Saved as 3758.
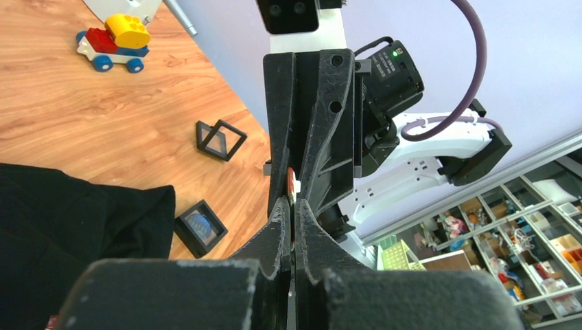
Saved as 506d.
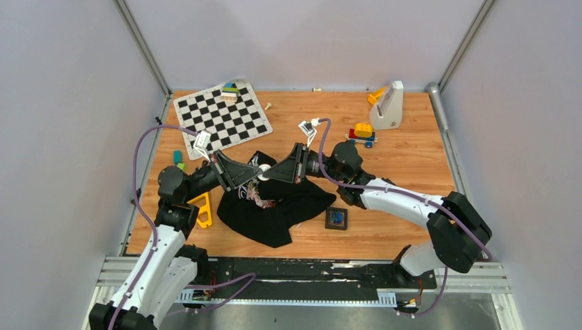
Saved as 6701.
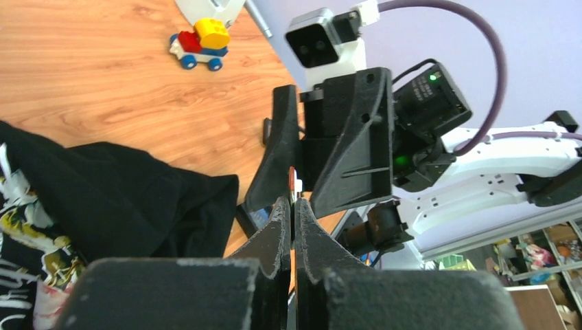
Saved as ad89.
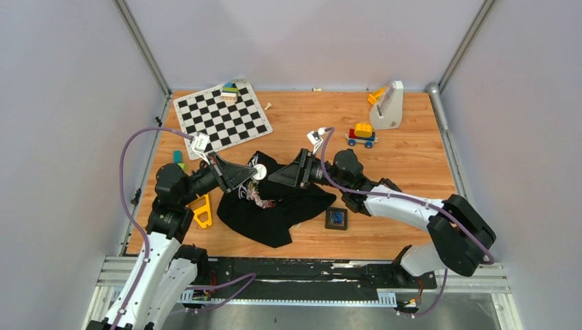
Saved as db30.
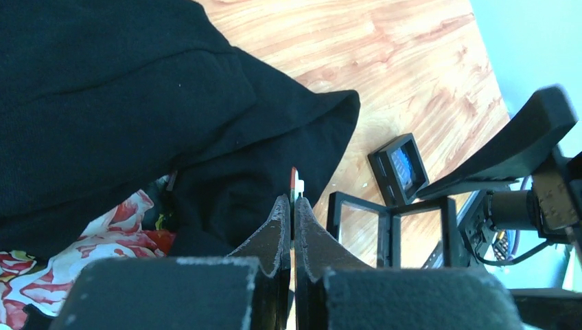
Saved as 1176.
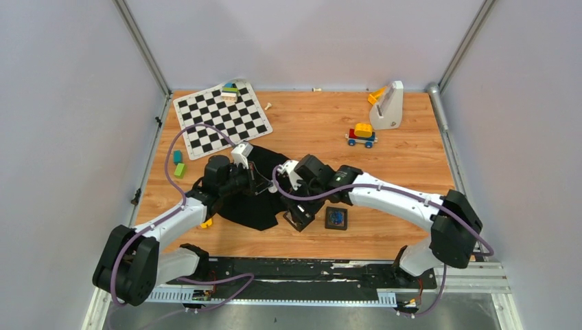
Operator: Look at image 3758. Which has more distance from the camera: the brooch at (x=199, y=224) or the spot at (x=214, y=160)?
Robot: The spot at (x=214, y=160).
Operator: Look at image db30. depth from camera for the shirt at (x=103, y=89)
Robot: Roughly 138 mm.
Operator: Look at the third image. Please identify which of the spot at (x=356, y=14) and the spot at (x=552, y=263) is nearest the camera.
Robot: The spot at (x=356, y=14).
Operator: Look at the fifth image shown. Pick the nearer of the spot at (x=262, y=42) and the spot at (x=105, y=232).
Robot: The spot at (x=105, y=232).
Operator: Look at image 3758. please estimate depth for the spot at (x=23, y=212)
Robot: Roughly 276 mm.
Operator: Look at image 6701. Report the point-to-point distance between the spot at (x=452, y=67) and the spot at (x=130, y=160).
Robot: Roughly 716 mm.
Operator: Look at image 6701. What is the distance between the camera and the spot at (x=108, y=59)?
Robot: Roughly 436 mm.
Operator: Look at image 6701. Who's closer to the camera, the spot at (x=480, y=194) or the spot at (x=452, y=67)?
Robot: The spot at (x=480, y=194).
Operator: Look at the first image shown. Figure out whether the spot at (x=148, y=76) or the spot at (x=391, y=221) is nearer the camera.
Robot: The spot at (x=148, y=76).
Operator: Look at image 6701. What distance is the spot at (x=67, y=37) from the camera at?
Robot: Roughly 404 mm.
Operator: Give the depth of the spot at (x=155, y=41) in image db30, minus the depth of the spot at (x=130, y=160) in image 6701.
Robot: -192 mm.
